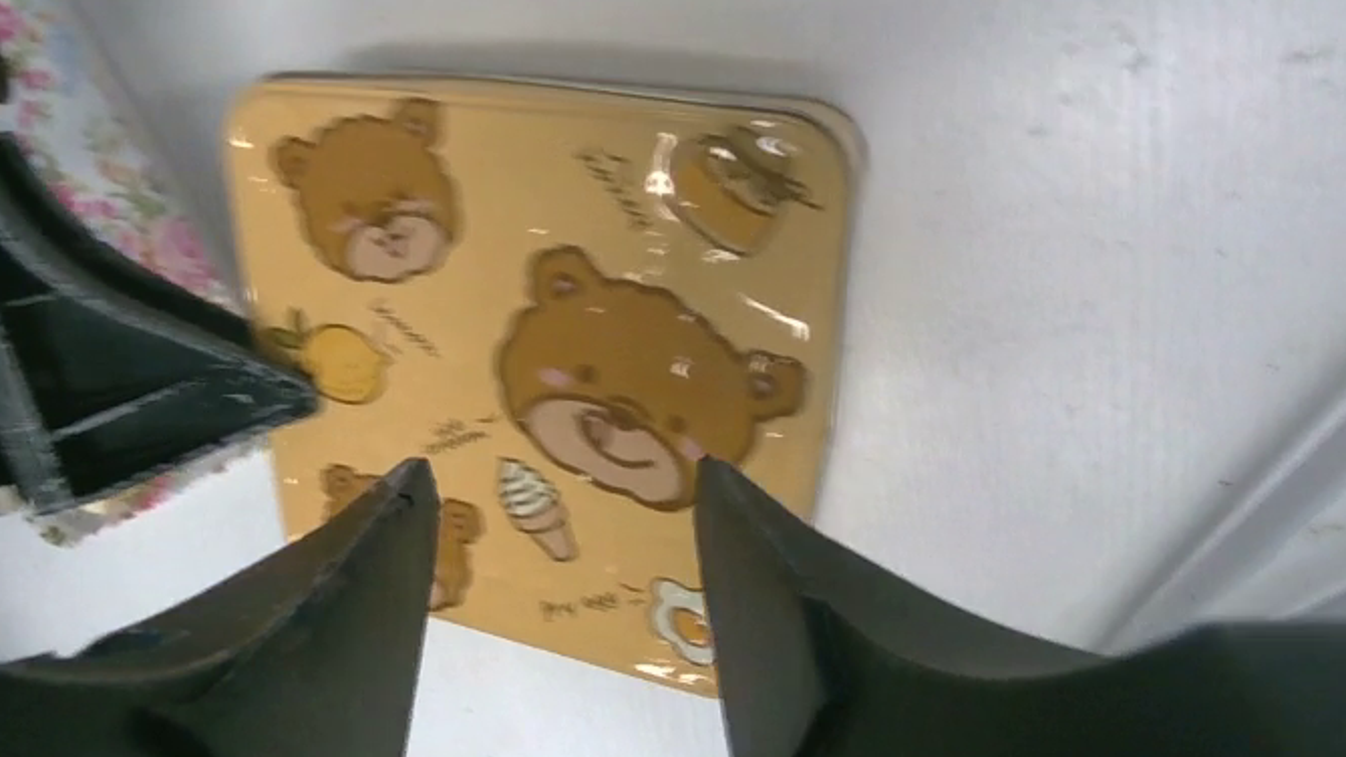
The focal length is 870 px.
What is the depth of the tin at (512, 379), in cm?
28.0
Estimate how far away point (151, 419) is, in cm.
25.8
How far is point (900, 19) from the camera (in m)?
0.244
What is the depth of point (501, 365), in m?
0.265
